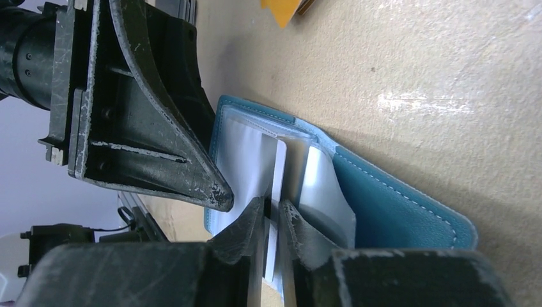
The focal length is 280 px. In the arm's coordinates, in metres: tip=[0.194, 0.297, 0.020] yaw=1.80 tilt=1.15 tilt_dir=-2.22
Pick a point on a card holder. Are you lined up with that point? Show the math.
Card holder: at (403, 220)
Spot straight below the gripper: (293, 203)
Gap right in the picture ≈ 0.067 m
Gap up in the picture ≈ 0.005 m (as if seen from straight overhead; perspective puts the point's pixel below the landing spot)
Picture right, in the arm's axes = (cos(yaw), sin(yaw)) = (cos(1.80), sin(1.80)) = (-0.227, 0.974)
Picture up, in the arm's axes = (-sin(yaw), cos(yaw)) = (-0.974, -0.227)
Move = gap right * picture right + gap up * picture up = 0.067 * (-0.227, 0.974) + 0.005 * (-0.974, -0.227) = (-0.020, 0.064) m
Goal = tip + move = (0.194, 0.297) + (-0.020, 0.064) = (0.174, 0.361) m
Length of the move = sqrt((-0.020)^2 + 0.064^2) = 0.067 m
Lined up (within 0.02 m)? 0.067 >= 0.02, so no
